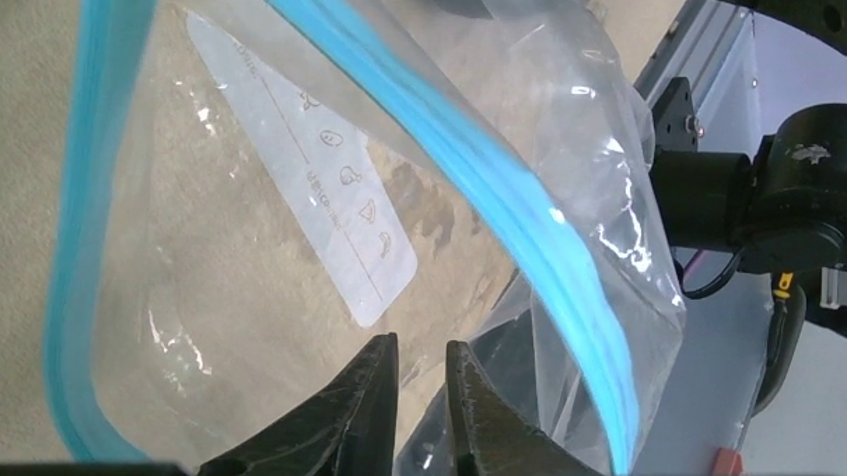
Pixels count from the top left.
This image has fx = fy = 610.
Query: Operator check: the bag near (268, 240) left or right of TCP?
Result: left
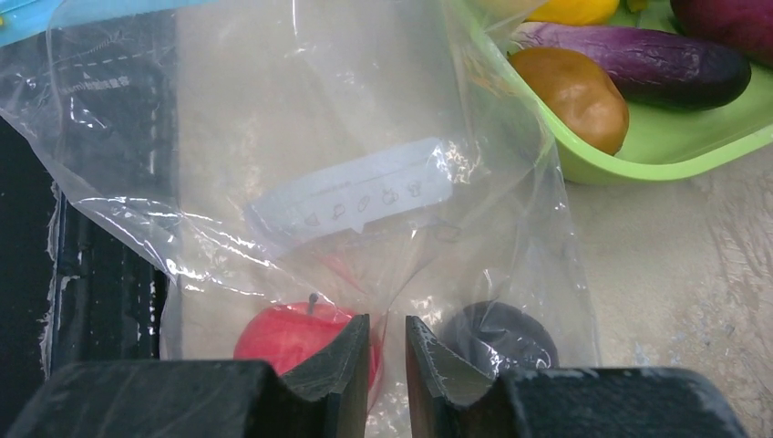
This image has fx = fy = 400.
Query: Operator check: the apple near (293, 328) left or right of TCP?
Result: left
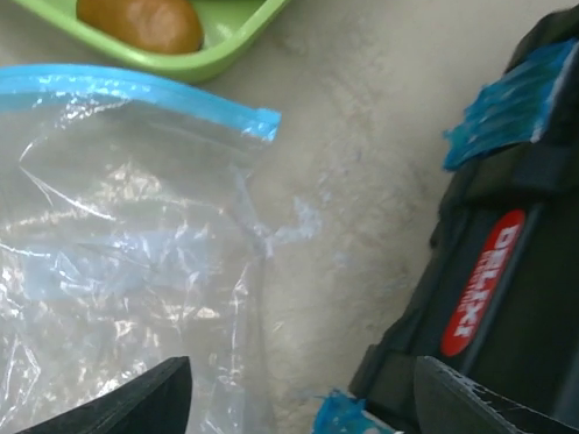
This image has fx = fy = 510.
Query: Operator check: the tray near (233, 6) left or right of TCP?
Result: left
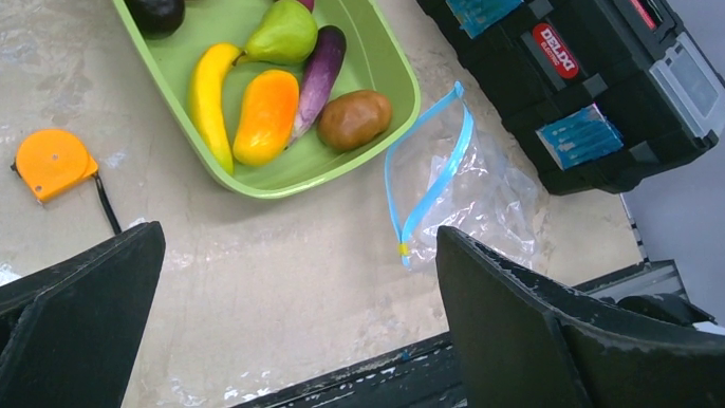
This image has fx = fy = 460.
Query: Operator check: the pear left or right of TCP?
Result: left
